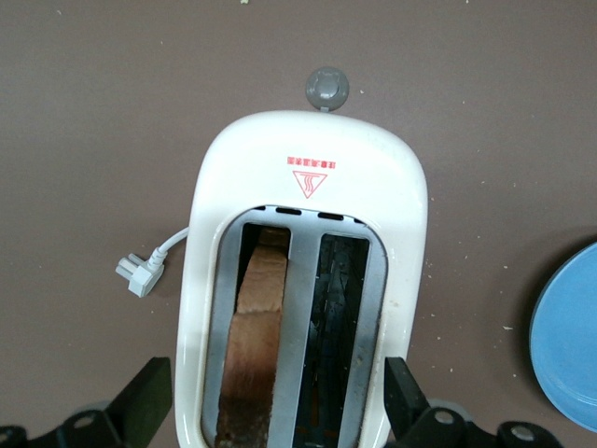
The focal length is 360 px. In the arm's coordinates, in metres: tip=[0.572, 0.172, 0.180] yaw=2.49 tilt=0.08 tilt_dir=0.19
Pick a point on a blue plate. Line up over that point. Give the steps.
Blue plate: pixel (564, 317)
Going straight down, the gripper lands at: (278, 364)
Offset right in the picture: about 0.252 m
Offset up in the picture: about -0.055 m (measured parallel to the ground, though from here the point appears above the landing spot)
Picture right, in the arm's axes = (cos(yaw), sin(yaw)) = (cos(2.49), sin(2.49)) = (-0.795, 0.606)
Picture up, in the arm's axes = (-sin(yaw), cos(yaw)) = (-0.606, -0.795)
Move = offset right * picture right + offset up * picture up = 0.252 * (-0.795, 0.606) + (-0.055) * (-0.606, -0.795) = (-0.167, 0.196) m
Goal = tip + move = (0.572, 0.172) + (-0.167, 0.196) = (0.405, 0.368) m
Distance to move = sqrt((-0.167)^2 + 0.196^2) = 0.257 m
Already lined up (within 0.02 m)? 0.257 >= 0.02, so no
